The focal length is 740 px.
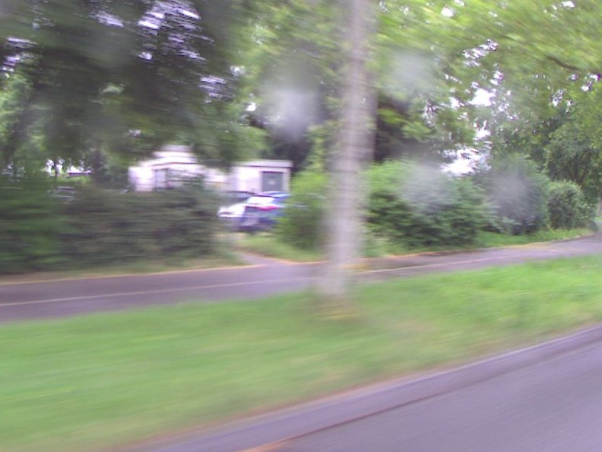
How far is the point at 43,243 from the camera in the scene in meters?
13.2

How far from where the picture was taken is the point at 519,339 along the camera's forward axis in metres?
8.65

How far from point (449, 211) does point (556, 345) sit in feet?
53.8

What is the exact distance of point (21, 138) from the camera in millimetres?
15385

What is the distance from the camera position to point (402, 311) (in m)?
9.97

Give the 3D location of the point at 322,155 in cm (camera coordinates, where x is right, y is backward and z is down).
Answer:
(80, -3054, -276)

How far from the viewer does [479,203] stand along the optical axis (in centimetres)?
2730

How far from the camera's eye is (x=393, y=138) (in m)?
30.1

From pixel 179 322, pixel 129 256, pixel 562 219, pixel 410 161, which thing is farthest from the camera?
pixel 562 219

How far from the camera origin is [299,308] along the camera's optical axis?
8.98 meters

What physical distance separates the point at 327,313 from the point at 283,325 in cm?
69

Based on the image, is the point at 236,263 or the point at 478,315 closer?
the point at 478,315

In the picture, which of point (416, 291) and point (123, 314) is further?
point (416, 291)

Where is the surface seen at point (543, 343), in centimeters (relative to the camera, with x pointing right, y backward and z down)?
(261, -873, 124)

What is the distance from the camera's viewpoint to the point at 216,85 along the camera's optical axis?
18893mm

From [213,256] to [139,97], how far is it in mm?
3927

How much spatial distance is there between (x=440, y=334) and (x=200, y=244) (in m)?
9.31

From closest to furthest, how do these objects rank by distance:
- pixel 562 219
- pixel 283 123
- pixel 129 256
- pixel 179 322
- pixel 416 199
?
pixel 179 322
pixel 129 256
pixel 416 199
pixel 283 123
pixel 562 219

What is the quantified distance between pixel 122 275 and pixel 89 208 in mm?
1652

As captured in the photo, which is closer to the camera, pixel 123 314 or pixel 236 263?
pixel 123 314

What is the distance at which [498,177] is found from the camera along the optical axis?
33.9m

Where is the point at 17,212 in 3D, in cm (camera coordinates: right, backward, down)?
(-512, -1278, -23)

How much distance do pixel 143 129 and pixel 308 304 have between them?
11998 millimetres
